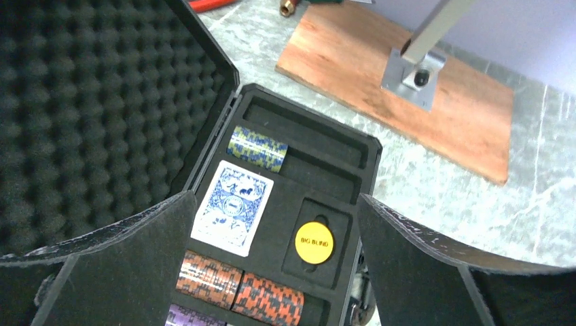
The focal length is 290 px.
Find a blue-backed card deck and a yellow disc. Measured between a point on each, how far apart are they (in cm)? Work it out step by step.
Blue-backed card deck: at (232, 207), depth ~ 32.2 cm
Yellow disc: at (314, 242), depth ~ 35.1 cm
Gap across the image ~ 10.3 cm
Depth gap = 35.1 - 32.2 = 2.9 cm
Straight-line distance = sqrt(gap across the image**2 + depth gap**2) = sqrt(10.3**2 + 2.9**2) = 10.7 cm
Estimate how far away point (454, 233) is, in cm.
45.2
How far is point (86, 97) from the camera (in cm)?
25.2
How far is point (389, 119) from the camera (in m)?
0.480
